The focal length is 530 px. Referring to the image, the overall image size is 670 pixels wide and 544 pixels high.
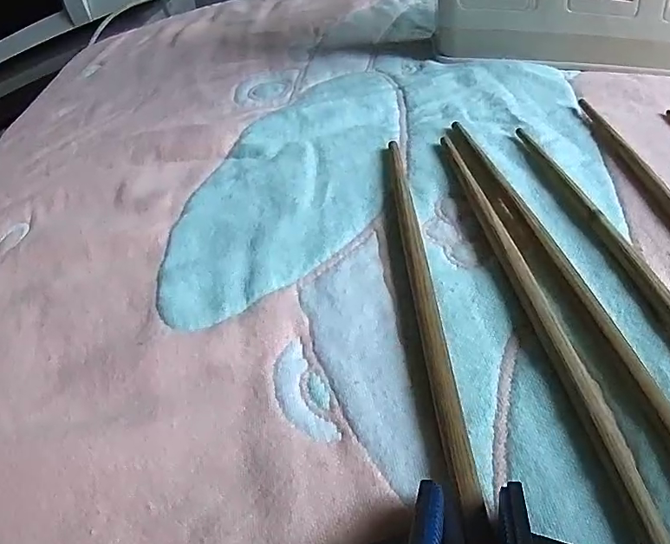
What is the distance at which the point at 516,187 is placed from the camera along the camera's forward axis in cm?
20.3

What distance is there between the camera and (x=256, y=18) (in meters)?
0.45

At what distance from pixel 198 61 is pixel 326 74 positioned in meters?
0.13

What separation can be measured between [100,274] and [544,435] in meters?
0.18

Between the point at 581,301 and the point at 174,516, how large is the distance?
0.14 metres

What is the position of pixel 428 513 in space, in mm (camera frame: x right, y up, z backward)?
(18, -48, -99)

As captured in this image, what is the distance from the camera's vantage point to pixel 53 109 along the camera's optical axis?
15.48 inches

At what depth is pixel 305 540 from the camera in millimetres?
118

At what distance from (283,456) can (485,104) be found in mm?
201

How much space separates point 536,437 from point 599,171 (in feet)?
0.44

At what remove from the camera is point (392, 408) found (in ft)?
0.47

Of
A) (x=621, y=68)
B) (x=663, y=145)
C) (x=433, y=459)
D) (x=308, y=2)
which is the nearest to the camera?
(x=433, y=459)

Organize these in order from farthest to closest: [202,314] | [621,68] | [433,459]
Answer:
1. [621,68]
2. [202,314]
3. [433,459]

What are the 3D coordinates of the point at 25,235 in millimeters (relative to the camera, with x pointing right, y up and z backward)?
(-166, 26, -249)

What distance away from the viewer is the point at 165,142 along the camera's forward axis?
28.3cm

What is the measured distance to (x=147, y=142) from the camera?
288 mm

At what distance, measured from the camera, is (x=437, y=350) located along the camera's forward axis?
0.15 metres

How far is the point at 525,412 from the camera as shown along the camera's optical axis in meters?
0.13

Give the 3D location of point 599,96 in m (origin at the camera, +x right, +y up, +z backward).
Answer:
(0.136, 0.102, -0.256)

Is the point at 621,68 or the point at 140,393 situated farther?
the point at 621,68

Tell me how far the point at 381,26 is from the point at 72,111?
0.24 meters

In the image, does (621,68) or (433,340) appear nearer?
(433,340)

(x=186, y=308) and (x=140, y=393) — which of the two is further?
(x=186, y=308)
